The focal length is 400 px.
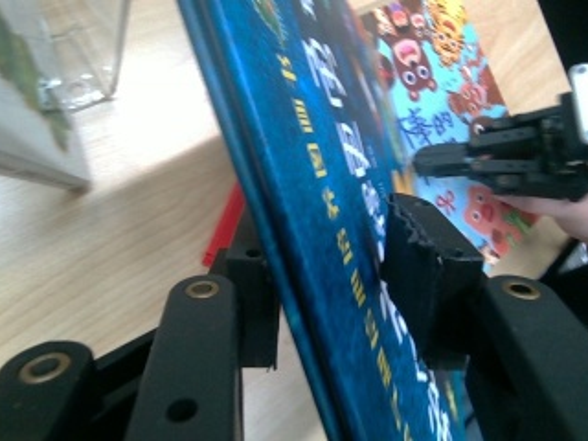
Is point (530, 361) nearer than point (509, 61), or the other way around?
point (530, 361)

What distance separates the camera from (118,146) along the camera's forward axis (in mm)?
258

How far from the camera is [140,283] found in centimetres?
25.7

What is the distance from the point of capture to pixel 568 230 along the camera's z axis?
1.069ft

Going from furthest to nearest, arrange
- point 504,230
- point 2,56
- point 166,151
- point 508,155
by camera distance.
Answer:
point 504,230 → point 508,155 → point 166,151 → point 2,56

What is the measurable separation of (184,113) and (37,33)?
0.304 ft

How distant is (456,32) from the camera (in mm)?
380

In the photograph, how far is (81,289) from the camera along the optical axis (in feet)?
0.79

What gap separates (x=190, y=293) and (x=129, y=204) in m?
0.21

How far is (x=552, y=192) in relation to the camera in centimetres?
29.0

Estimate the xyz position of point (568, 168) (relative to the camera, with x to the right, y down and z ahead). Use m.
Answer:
(0.196, -0.037, 0.282)

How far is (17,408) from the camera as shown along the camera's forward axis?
4.9 centimetres

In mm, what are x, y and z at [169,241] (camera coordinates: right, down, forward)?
(-83, 14, 267)

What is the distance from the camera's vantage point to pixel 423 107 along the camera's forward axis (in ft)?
1.16

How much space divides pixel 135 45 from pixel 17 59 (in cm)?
10.2

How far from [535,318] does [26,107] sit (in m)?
0.20

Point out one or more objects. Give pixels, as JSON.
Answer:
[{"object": "blue picture book", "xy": [320, 138]}]

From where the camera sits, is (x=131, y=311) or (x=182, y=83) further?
(x=182, y=83)
